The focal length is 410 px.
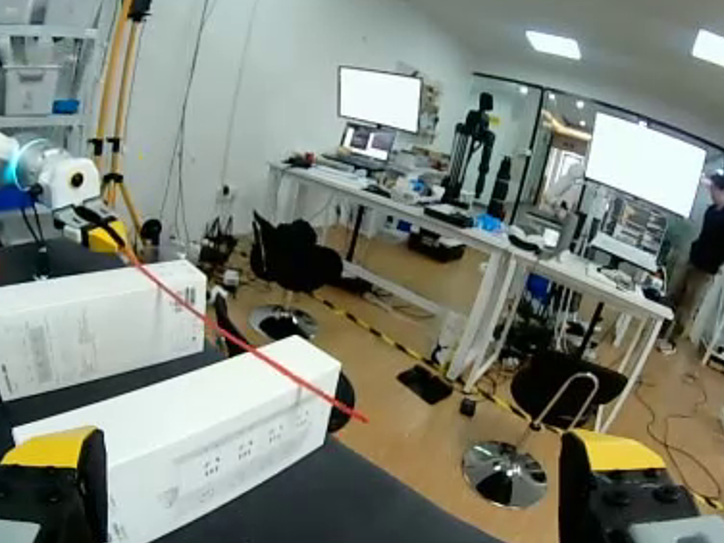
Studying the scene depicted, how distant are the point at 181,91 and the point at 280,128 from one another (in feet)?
3.244

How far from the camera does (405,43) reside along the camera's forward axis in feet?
13.183

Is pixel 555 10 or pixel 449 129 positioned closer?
pixel 555 10

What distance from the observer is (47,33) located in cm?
108.4

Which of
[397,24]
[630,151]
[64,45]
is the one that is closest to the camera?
[64,45]

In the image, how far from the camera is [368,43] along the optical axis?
3575 mm

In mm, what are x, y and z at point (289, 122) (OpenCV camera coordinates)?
(-597, -1256, 3219)

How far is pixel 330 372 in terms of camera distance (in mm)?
355

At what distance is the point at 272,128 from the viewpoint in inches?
121.78

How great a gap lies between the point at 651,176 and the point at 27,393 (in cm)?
223.5

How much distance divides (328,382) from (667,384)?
314.9 centimetres

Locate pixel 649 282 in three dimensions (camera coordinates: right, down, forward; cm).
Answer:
(137.0, 5.9, 157.4)

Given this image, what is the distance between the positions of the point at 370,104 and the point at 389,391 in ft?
5.703

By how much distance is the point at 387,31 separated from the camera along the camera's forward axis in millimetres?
3722

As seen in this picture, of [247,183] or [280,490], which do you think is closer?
[280,490]

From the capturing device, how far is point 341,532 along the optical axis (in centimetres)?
30.3

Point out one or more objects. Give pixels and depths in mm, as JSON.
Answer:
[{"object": "tape", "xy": [268, 357], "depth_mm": 348}]

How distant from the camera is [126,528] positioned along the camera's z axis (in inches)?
8.33
